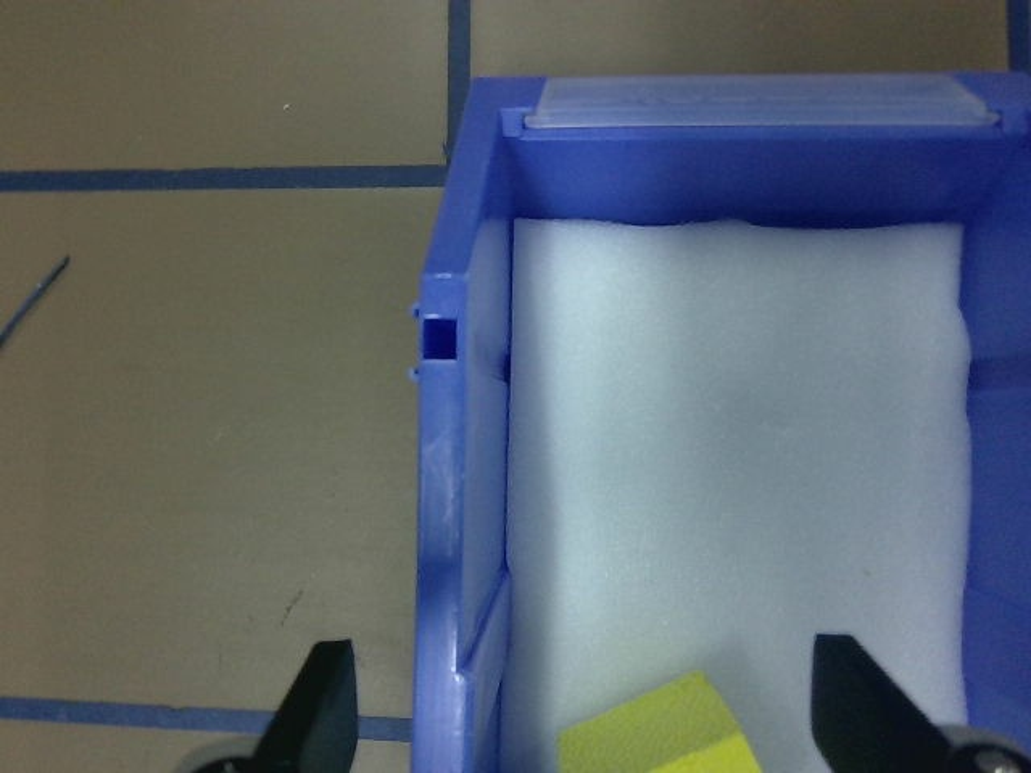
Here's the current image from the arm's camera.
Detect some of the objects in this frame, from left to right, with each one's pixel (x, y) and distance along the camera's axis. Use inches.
yellow foam block: [683, 725]; 9.3 in
white foam sheet: [733, 445]; 11.1 in
blue plastic bin: [856, 169]; 10.3 in

